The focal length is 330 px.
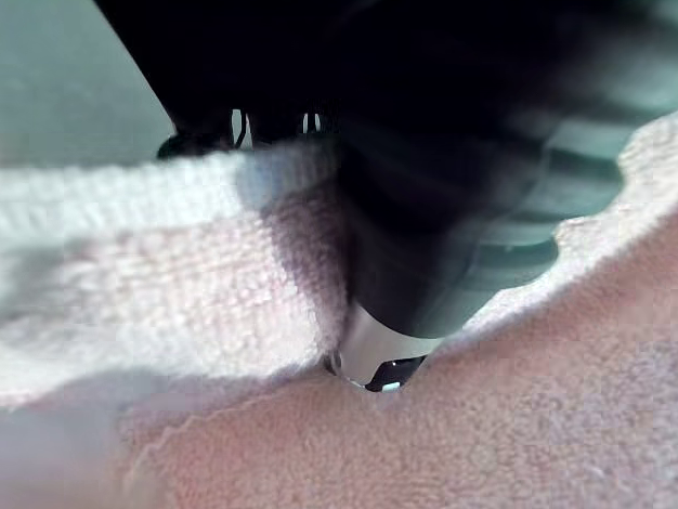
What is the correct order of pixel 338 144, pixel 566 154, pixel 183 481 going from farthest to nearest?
pixel 183 481 → pixel 338 144 → pixel 566 154

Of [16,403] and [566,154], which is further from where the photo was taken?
[16,403]

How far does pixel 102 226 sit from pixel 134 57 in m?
0.036

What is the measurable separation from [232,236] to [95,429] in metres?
0.075

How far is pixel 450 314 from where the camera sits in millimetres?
75

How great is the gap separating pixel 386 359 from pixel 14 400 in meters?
0.105

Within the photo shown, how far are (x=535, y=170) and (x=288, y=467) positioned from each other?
0.101m

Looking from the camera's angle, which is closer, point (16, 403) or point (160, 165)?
point (160, 165)

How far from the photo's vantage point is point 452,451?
93 mm

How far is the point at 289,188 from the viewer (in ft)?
0.255

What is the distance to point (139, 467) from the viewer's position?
0.097 meters

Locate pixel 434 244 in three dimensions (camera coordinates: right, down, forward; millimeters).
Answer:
(19, -2, 65)

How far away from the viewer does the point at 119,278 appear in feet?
0.248

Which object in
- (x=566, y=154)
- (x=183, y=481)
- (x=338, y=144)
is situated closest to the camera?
(x=566, y=154)

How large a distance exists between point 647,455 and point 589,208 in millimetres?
81

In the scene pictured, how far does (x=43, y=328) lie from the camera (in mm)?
78

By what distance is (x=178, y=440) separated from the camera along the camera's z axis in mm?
102

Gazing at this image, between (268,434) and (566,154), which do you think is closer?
(566,154)

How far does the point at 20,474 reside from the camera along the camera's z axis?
9.1 centimetres

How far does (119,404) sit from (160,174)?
74mm

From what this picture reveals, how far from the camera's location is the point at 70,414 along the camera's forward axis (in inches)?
3.82

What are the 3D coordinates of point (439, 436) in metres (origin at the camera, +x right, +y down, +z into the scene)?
(0.030, 0.054, 0.095)

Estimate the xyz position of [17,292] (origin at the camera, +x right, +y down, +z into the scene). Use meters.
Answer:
(-0.070, 0.008, 0.073)
